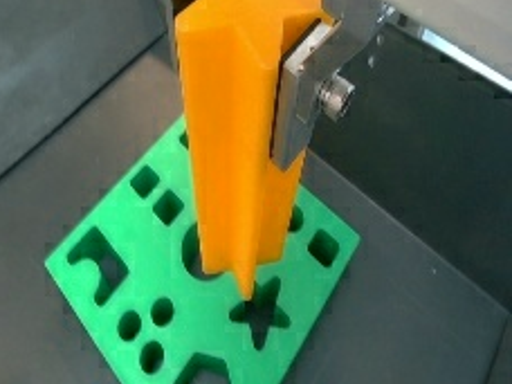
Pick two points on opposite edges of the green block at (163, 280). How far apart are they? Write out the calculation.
Actual size ≈ 24.4 cm
Opposite edges: (73, 229), (295, 355)
Size in pixels = √((295 − 73)² + (355 − 229)²) = 255 px
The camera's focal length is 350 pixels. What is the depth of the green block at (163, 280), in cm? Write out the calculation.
Depth = focal length × actual size ÷ size in pixels = 350 × 24.4 ÷ 255 = 33.5 cm
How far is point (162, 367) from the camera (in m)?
0.308
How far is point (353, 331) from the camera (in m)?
0.365
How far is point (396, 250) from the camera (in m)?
0.402
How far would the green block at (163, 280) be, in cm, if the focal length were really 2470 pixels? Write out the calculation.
Depth = focal length × actual size ÷ size in pixels = 2470 × 24.4 ÷ 255 = 236.3 cm
